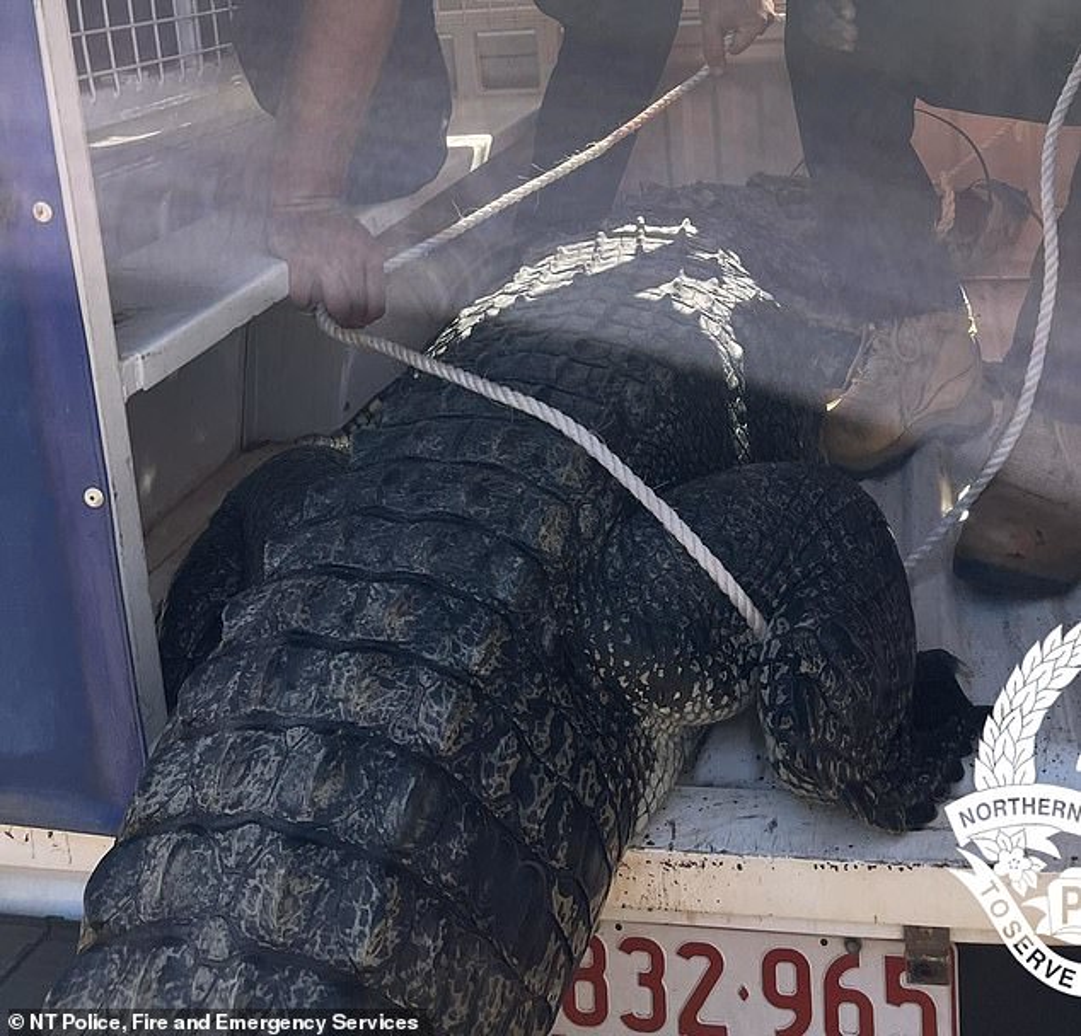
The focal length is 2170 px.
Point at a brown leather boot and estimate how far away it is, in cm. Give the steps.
Pixel: (906, 391)
Edges: (829, 459), (974, 331)
Size in pixels = √((974 - 829)² + (459 - 331)²) = 193 px
Real size ≈ 17.0 cm
Distance from the camera = focal length × real size / size in pixels = 2170 × 17.0 / 193 = 191.1 cm
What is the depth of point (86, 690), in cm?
145.2
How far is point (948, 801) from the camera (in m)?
1.44
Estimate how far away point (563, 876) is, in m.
1.31
